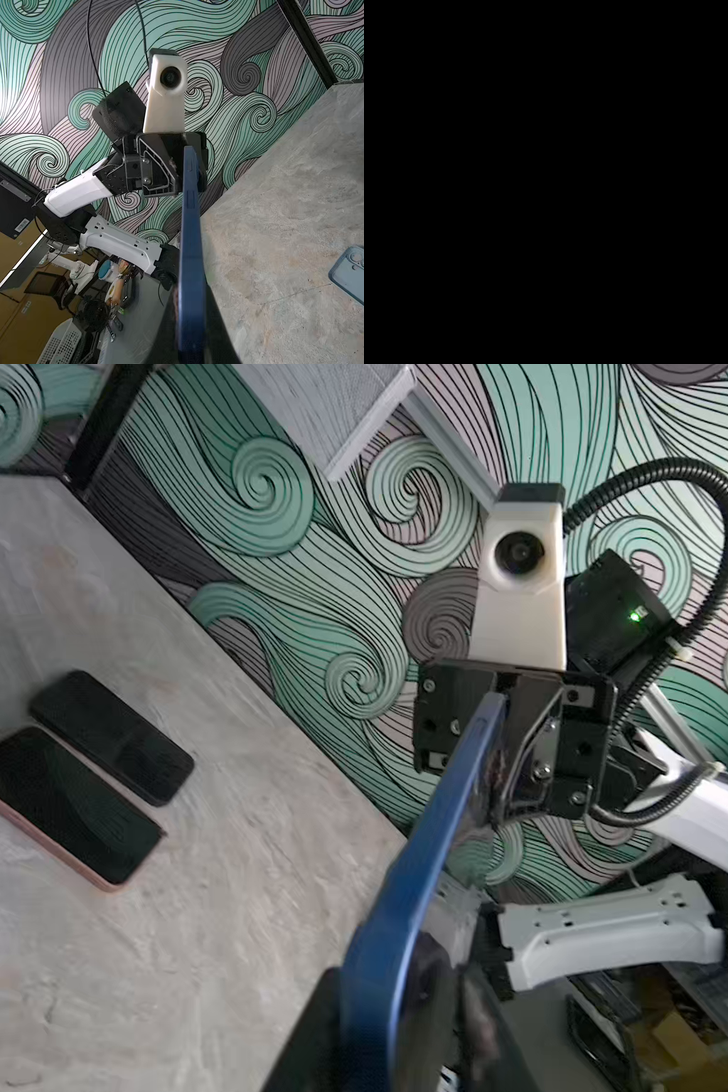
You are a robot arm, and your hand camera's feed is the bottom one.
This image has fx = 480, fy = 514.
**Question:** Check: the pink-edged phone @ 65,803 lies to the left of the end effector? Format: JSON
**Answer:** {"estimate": true}

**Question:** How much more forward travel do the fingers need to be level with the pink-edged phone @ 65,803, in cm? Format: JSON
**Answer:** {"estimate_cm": 26.6}

